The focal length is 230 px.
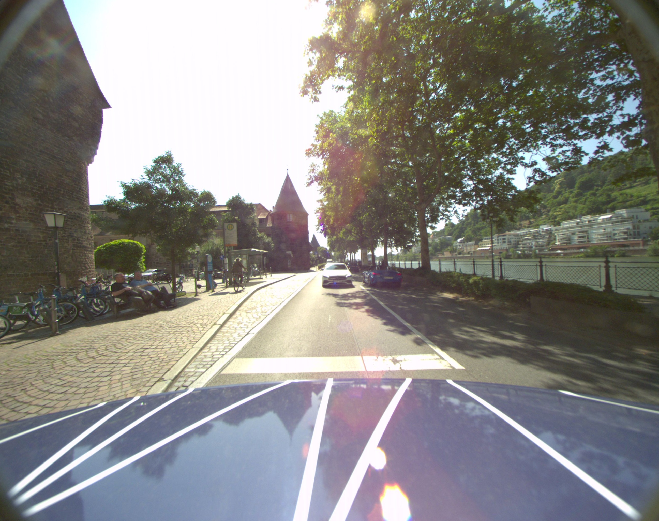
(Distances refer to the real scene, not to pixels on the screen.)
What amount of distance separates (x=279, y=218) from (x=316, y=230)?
7.76m

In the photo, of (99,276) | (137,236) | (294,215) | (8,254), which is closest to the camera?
(137,236)

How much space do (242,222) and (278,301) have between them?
30701mm

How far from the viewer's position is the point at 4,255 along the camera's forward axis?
11.2 m

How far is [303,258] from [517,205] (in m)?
36.9

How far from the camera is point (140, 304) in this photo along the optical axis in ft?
21.7

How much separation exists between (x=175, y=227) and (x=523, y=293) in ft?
50.7

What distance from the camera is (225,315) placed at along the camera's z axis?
6793mm

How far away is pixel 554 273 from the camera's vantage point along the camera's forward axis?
9910 millimetres

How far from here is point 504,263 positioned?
1282 cm

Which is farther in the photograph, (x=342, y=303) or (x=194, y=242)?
(x=194, y=242)

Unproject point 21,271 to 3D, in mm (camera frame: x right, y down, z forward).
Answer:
(-15851, 446, 11875)

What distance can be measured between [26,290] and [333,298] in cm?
1601

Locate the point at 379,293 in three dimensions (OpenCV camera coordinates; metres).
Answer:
(2.52, 1.60, 12.01)

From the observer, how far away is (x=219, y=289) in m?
14.1

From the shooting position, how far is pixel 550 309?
582 centimetres

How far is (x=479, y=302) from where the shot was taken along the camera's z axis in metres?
8.63

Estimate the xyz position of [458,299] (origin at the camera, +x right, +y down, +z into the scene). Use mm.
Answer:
(5425, 1560, 9864)

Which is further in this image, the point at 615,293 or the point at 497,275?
the point at 497,275

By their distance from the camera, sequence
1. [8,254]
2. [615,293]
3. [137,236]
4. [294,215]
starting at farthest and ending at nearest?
[294,215] → [8,254] → [137,236] → [615,293]

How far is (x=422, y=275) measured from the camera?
14263mm

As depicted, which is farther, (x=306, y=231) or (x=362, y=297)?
(x=306, y=231)

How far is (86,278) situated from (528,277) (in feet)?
84.4
